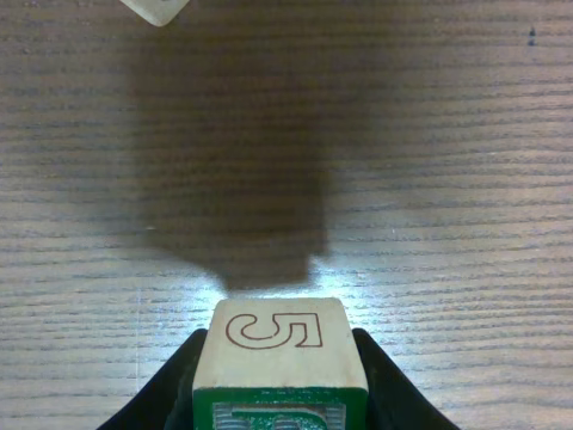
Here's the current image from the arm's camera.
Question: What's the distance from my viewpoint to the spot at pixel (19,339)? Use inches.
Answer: Roughly 4.6 in

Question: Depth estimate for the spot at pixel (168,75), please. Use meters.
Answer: Roughly 0.099 m

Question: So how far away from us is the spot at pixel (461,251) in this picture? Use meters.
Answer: Roughly 0.121 m

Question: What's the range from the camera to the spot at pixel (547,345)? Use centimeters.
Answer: Roughly 13.3 cm

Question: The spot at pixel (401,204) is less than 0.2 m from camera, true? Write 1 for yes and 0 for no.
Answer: 1

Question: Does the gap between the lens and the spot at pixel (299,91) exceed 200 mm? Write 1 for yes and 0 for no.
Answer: 0

